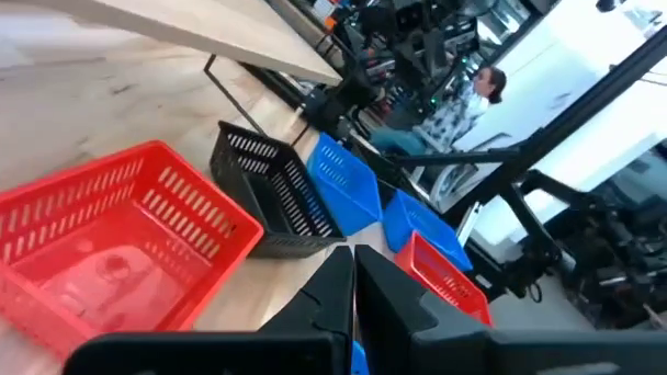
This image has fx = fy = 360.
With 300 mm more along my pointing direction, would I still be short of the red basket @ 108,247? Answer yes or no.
No
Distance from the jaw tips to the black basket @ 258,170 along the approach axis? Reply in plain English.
The axial distance from the jaws to the black basket @ 258,170 is 35.0 cm.
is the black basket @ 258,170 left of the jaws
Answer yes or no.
Yes
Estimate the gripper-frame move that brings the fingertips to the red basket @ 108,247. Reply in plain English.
Using the gripper's own axes, the move from the fingertips to the red basket @ 108,247 is 16.6 cm left, 6.6 cm down and 13.4 cm forward.
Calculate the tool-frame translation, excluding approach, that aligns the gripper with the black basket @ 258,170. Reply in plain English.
To line the gripper up with the black basket @ 258,170 in its own frame, it should move 9.1 cm left and 6.6 cm down.
